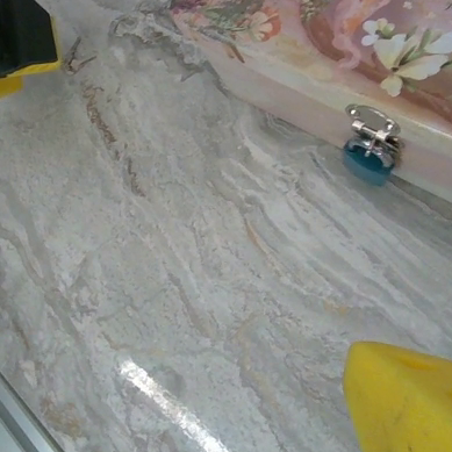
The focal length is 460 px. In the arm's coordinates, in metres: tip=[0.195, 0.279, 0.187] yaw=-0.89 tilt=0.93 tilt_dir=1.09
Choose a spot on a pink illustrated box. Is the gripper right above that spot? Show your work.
Pink illustrated box: at (322, 15)
Where the gripper would land: (321, 372)
Offset right in the image: about 0.038 m
Offset up in the image: about 0.144 m
Image right, in the arm's axes = (cos(yaw), sin(yaw)) = (cos(-0.89), sin(-0.89)) = (0.629, -0.777)
Image up, in the arm's axes = (-sin(yaw), cos(yaw)) = (0.777, 0.629)
Move = offset right * image right + offset up * image up = 0.038 * (0.629, -0.777) + 0.144 * (0.777, 0.629) = (0.136, 0.061) m
Target = tip + move = (0.195, 0.279) + (0.136, 0.061) = (0.331, 0.340) m
Length of the move = sqrt(0.136^2 + 0.061^2) = 0.149 m
Lined up (within 0.02 m)? 0.149 >= 0.02, so no
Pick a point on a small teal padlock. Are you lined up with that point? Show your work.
Small teal padlock: at (371, 151)
Where the gripper would land: (321, 372)
Offset right in the image: about 0.045 m
Offset up in the image: about 0.091 m
Image right, in the arm's axes = (cos(yaw), sin(yaw)) = (cos(-0.89), sin(-0.89)) = (0.629, -0.777)
Image up, in the arm's axes = (-sin(yaw), cos(yaw)) = (0.777, 0.629)
Move = offset right * image right + offset up * image up = 0.045 * (0.629, -0.777) + 0.091 * (0.777, 0.629) = (0.099, 0.022) m
Target = tip + move = (0.195, 0.279) + (0.099, 0.022) = (0.294, 0.301) m
Length of the move = sqrt(0.099^2 + 0.022^2) = 0.101 m
Lined up (within 0.02 m)? 0.101 >= 0.02, so no
